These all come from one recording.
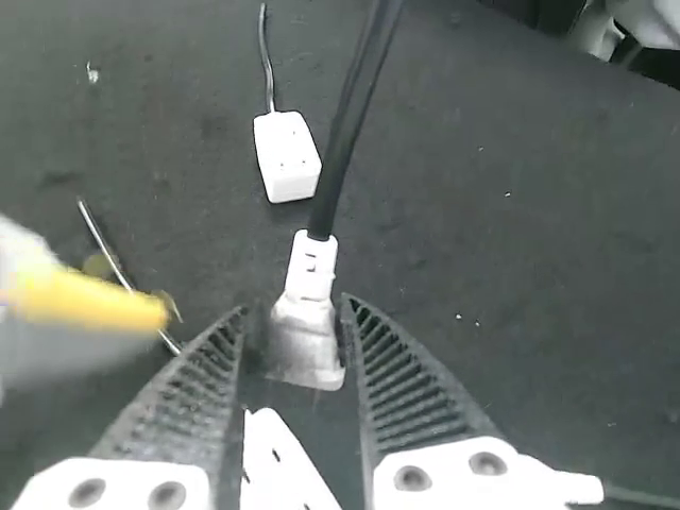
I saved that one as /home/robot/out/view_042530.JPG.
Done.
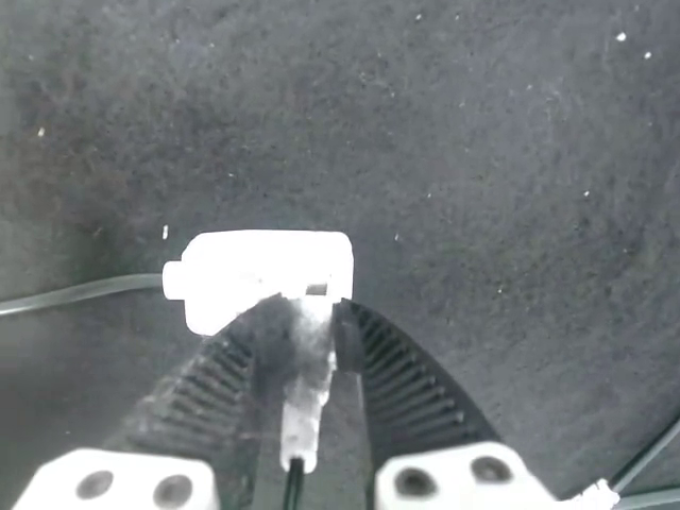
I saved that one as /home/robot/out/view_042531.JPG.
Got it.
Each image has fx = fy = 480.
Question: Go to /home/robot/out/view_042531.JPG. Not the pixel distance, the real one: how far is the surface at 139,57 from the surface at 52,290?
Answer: 7.4 centimetres

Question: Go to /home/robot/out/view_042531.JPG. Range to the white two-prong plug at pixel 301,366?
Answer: 12.2 centimetres

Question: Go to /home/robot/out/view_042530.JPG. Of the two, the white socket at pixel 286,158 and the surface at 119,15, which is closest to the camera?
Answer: the white socket at pixel 286,158

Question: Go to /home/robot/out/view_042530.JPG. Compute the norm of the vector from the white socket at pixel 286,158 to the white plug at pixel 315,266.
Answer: 13.1 centimetres

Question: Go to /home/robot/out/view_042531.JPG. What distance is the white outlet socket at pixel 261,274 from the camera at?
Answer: 12.7 centimetres

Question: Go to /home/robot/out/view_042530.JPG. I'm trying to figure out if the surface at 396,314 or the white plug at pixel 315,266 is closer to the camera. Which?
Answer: the white plug at pixel 315,266

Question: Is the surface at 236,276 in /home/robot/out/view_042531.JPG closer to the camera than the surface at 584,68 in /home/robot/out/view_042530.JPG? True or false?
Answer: true

